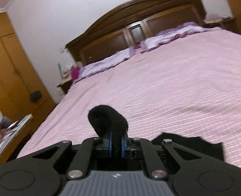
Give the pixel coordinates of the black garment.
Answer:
[108, 120]

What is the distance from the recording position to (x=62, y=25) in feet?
6.14

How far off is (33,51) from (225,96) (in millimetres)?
2802

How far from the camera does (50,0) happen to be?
1664 millimetres

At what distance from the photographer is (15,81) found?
187.5cm

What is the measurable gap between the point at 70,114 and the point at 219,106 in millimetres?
789

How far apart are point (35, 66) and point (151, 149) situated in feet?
9.29

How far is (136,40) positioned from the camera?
1729mm

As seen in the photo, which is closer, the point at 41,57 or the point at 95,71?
the point at 95,71

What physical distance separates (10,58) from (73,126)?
2.24 m

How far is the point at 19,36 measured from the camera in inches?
79.68

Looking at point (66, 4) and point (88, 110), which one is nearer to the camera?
point (88, 110)

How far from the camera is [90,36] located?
1.86 meters

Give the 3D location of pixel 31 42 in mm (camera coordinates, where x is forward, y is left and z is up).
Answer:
(2071, 1642, 1036)

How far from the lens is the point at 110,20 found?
172.6cm

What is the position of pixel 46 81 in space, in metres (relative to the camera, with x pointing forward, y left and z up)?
(2.420, 1.413, 0.321)

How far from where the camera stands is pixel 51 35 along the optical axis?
1.98 meters

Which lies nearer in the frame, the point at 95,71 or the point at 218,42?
the point at 218,42
